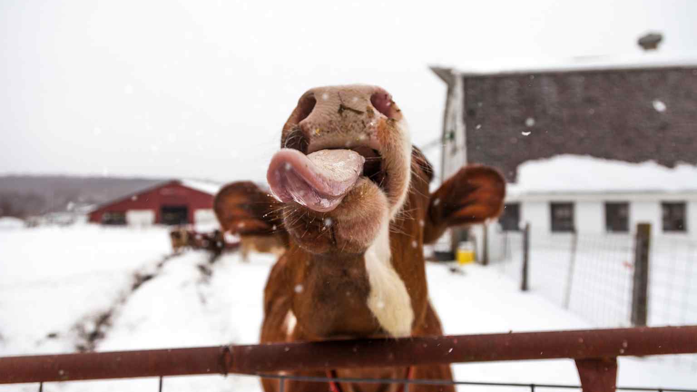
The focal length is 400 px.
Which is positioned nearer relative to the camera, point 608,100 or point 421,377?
point 421,377

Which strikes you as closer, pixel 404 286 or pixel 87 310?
pixel 404 286

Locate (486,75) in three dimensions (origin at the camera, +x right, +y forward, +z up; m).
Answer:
(4.51, 13.22, 3.95)

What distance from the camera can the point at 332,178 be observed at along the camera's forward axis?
0.78 meters

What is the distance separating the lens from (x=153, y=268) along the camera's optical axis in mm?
10936

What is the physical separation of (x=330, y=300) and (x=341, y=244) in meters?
0.33

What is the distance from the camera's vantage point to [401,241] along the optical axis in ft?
5.53

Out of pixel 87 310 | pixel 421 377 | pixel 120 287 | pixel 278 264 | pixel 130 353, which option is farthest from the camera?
pixel 120 287

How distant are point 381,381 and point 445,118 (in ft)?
56.6

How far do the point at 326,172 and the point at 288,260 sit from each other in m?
1.20

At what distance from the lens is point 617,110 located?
15705 millimetres

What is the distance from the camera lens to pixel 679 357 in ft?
15.1

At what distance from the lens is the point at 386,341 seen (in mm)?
1344

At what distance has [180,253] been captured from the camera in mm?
15621

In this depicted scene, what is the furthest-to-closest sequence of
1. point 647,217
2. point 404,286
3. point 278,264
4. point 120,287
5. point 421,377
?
point 647,217 → point 120,287 → point 278,264 → point 421,377 → point 404,286

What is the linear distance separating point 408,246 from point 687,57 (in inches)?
819

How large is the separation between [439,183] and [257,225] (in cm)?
121

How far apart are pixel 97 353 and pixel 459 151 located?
44.7 feet

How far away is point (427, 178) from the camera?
171 cm

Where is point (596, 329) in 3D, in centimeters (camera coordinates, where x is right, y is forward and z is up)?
(75, 123, -40)

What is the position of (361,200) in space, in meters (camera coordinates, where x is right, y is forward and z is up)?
(0.03, 1.01, -0.01)

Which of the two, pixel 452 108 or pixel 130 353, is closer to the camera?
pixel 130 353

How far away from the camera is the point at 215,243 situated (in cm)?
1645
